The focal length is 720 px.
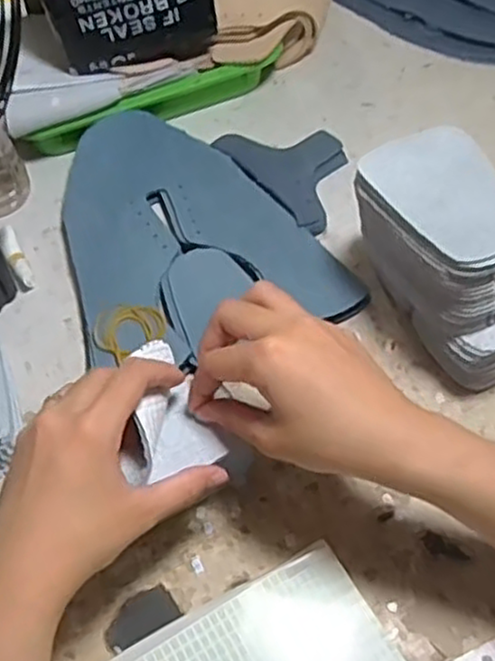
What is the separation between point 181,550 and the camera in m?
0.42

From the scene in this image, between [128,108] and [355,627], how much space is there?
1.427 feet

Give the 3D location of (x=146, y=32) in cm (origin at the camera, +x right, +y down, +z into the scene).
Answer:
(-8.3, -24.2, 57.9)

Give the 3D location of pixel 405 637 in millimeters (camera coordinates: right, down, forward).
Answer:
(83, 162, 384)

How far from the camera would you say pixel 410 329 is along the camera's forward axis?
0.50 meters

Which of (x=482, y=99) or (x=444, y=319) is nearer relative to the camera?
(x=444, y=319)

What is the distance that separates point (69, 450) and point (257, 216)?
0.906 feet

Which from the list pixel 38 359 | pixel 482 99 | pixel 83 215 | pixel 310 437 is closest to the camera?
pixel 310 437

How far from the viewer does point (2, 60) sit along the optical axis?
390mm

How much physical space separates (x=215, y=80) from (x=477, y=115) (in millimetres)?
226

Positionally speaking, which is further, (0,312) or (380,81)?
(380,81)

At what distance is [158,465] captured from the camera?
1.268ft

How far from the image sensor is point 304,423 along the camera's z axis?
1.117ft

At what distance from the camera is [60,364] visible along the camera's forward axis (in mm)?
494

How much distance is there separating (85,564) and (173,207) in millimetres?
313

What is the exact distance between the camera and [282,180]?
0.57 m

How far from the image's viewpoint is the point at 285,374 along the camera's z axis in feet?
1.12

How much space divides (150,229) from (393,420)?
274 millimetres

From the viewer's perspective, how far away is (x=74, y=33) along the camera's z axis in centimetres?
55.9

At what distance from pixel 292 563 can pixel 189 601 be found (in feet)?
0.20

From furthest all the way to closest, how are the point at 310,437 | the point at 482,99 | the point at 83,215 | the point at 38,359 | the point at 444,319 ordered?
the point at 482,99 > the point at 83,215 > the point at 38,359 > the point at 444,319 > the point at 310,437

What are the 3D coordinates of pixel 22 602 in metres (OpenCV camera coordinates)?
(-0.098, 0.117, 0.303)
